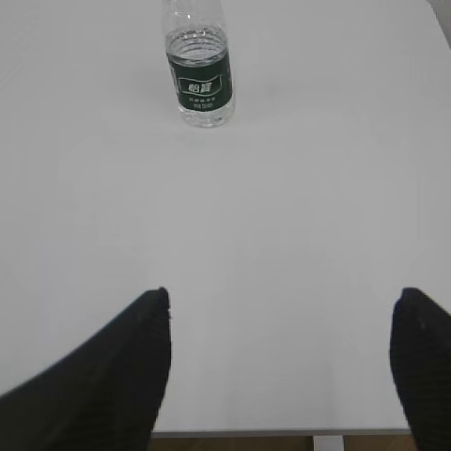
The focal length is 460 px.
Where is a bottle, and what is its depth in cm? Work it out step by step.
Pixel: (199, 63)
Endpoints: (169, 66), (229, 58)
Apparent span = sqrt((229 - 169)^2 + (66 - 58)^2) = 61 px
True span ≈ 5.8 cm
Depth = focal length * true span / apparent span = 460 * 5.8 / 61 = 43.7 cm
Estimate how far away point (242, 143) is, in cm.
48.4
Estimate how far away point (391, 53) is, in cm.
59.4
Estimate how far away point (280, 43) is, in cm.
59.8
